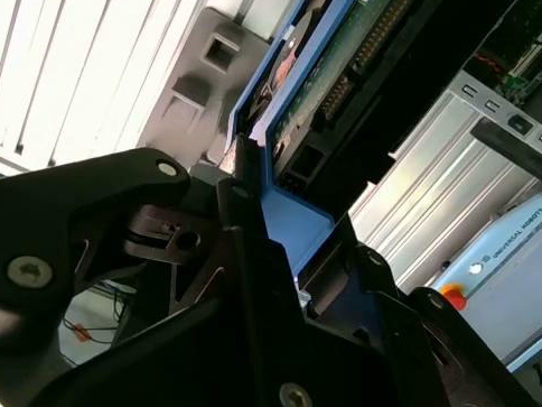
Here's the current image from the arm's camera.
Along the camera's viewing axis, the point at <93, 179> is 0.092 metres out.
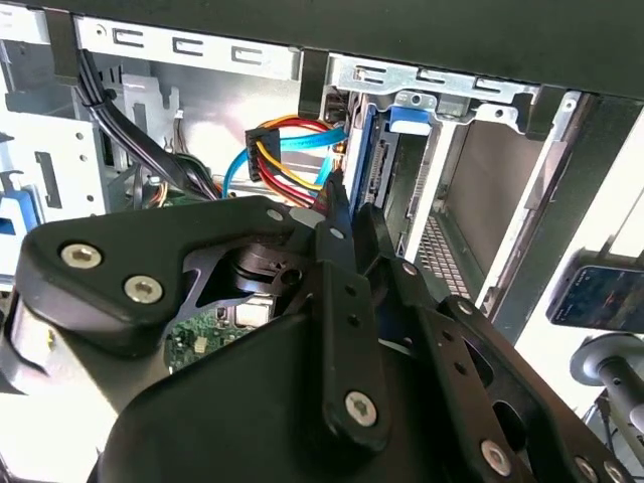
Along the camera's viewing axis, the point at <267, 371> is 0.071 metres out.
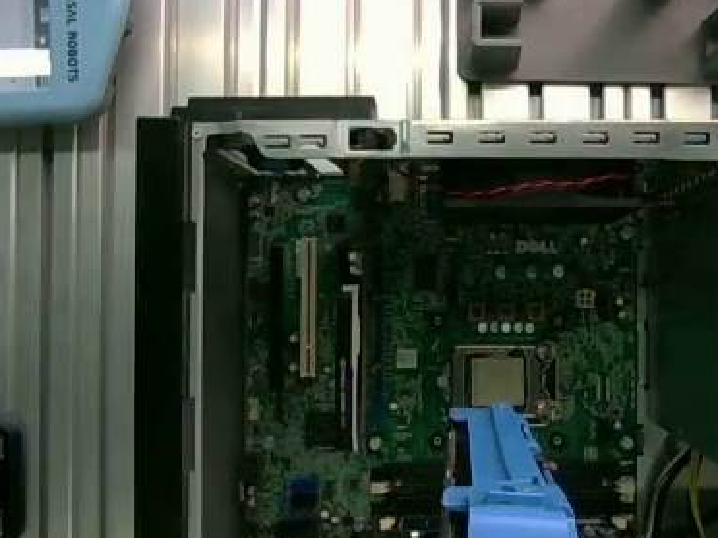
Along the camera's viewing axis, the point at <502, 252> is 0.471 metres out.
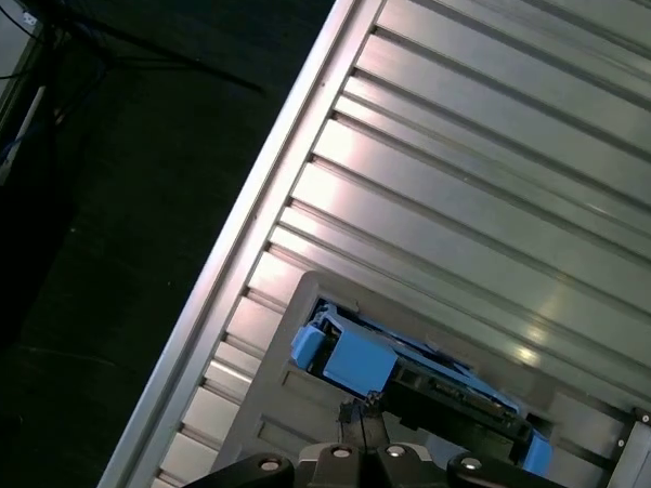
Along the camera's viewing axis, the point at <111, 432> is 1.131 metres out.
